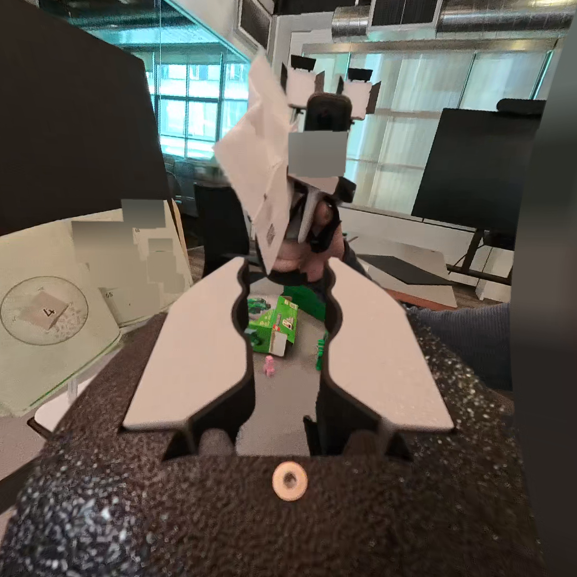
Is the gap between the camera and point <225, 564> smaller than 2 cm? No
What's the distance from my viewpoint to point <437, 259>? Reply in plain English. Seen from the camera, point <437, 259> lies at a depth of 181.0 cm.
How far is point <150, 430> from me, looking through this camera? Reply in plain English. In camera coordinates, point <150, 430> has a depth of 6.2 cm.
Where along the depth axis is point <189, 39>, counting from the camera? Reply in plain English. The depth of point <189, 39> is 386.9 cm.
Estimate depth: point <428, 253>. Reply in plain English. From the lens, point <428, 253> is about 192.3 cm away.
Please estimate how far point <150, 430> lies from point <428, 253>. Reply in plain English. The vector from point <150, 430> to point <428, 253> has a length of 211.7 cm.
